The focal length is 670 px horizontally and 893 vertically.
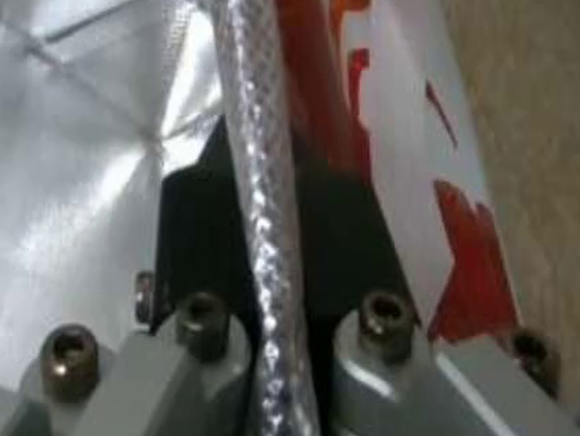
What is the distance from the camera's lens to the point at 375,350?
0.323 feet

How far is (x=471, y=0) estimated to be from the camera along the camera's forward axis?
604 millimetres

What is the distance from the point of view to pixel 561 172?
0.534 meters

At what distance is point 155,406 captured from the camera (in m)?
0.080

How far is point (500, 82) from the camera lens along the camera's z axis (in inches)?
22.41

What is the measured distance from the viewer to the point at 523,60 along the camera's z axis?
22.68 inches

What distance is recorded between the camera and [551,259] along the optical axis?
0.510 metres

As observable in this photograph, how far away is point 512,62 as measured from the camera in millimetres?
576

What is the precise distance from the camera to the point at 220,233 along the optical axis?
0.369 feet
